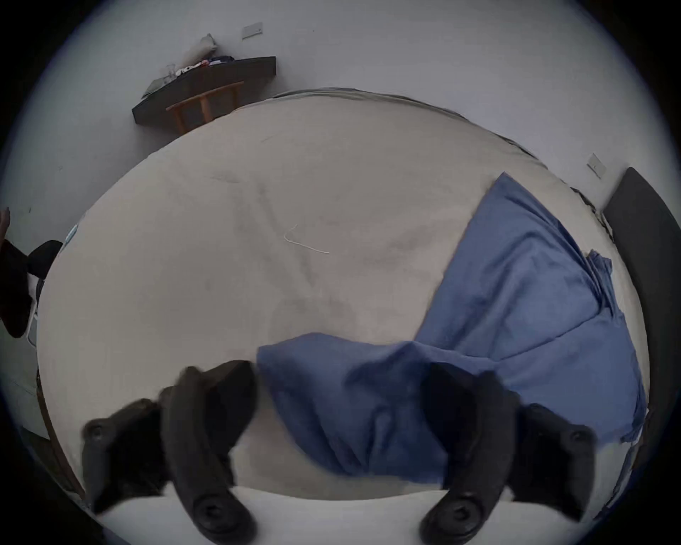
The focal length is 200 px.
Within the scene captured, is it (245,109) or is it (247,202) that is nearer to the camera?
(247,202)

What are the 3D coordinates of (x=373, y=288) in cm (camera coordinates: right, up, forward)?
(2.1, -1.0, 13.1)

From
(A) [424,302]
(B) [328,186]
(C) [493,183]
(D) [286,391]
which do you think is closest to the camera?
(D) [286,391]

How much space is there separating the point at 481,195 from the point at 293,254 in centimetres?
25.7

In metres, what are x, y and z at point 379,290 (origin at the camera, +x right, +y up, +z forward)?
(0.025, -0.011, 0.130)

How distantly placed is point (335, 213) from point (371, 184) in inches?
2.53

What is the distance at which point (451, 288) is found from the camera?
5.22 inches

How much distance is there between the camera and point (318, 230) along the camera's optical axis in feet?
0.515

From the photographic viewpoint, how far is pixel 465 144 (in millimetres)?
366

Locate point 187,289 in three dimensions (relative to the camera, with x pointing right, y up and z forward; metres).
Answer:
(-0.113, -0.012, 0.121)

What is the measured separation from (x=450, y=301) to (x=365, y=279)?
62 millimetres

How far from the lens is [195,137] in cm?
33.8

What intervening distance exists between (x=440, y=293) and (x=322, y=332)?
0.276 feet

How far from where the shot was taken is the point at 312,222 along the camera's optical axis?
0.162 m

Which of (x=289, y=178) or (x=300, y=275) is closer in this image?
(x=300, y=275)

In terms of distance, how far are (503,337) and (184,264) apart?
25.4cm

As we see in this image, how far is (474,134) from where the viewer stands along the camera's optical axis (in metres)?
0.482

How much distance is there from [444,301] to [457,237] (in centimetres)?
7.3

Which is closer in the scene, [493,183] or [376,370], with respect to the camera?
[376,370]

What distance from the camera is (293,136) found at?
281 mm

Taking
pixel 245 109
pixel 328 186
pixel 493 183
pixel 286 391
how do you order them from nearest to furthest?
pixel 286 391
pixel 328 186
pixel 493 183
pixel 245 109

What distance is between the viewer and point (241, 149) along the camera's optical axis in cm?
25.6

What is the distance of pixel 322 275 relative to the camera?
0.439 feet
